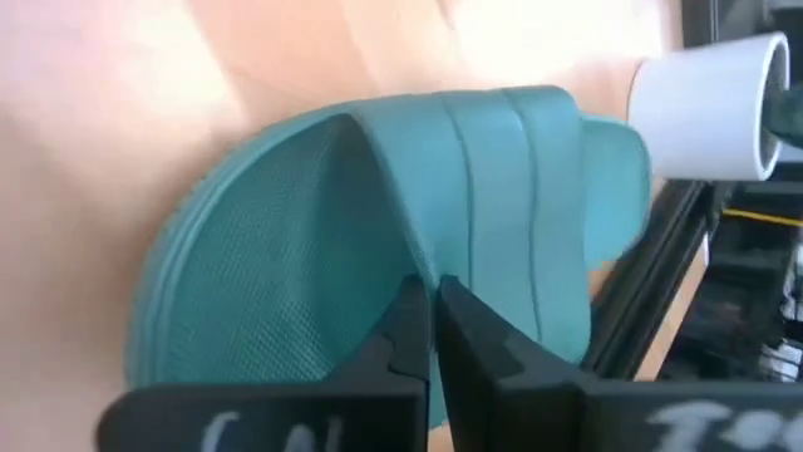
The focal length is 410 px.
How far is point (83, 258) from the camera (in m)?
0.10
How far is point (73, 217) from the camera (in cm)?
9.8
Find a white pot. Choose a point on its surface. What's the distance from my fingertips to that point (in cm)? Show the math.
Where the fingertips would meet: at (442, 292), depth ≈ 10.9 cm
White pot: at (698, 87), depth ≈ 27.1 cm
Ahead = object depth − fingertip depth = 27.1 − 10.9 = 16.2 cm
Right of the fingertips ≈ 18.8 cm
Down from the fingertips ≈ -11.0 cm
Distance = √(ahead² + right² + down²) = √(16.2² + 18.8² + (-11.0)²) = 27.1 cm
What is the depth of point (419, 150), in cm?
10.5
